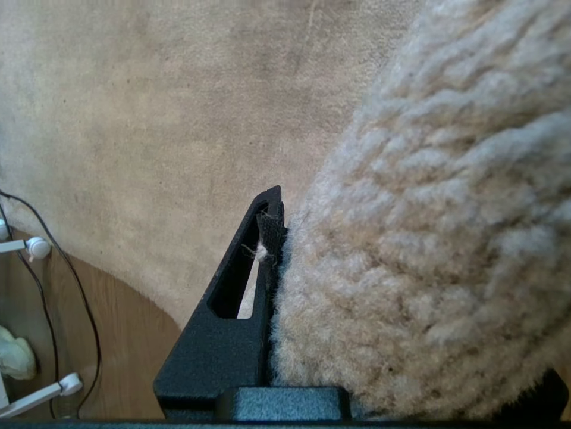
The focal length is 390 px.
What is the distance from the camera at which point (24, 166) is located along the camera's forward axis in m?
0.963

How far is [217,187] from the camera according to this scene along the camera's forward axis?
0.563 metres

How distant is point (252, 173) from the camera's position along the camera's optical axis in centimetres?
51.9

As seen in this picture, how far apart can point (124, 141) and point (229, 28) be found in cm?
30.0

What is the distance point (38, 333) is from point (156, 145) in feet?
2.536

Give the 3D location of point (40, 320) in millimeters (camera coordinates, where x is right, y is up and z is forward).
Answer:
(-655, -285, 1052)

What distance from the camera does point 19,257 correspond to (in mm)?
1088

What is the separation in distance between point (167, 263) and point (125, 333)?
0.249 metres

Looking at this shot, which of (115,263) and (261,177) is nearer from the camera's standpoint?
(261,177)

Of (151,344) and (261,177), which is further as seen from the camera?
(151,344)

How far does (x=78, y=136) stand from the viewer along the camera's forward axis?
0.784 metres

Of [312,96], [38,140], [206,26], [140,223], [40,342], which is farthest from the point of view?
[40,342]

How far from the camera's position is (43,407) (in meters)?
1.064

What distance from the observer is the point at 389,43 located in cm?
38.2

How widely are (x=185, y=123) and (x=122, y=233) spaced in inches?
11.11

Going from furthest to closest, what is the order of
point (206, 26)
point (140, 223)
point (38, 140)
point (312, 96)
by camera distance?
point (38, 140) > point (140, 223) > point (206, 26) > point (312, 96)

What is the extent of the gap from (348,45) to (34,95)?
2.543ft

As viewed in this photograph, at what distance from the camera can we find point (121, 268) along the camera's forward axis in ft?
2.506

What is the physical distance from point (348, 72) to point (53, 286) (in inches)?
35.91

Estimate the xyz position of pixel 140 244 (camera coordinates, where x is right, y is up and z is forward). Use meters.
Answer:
(-0.263, -0.055, 0.710)

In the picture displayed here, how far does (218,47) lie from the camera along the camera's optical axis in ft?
1.714

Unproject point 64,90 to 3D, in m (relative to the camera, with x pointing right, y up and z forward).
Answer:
(-0.440, 0.247, 0.790)
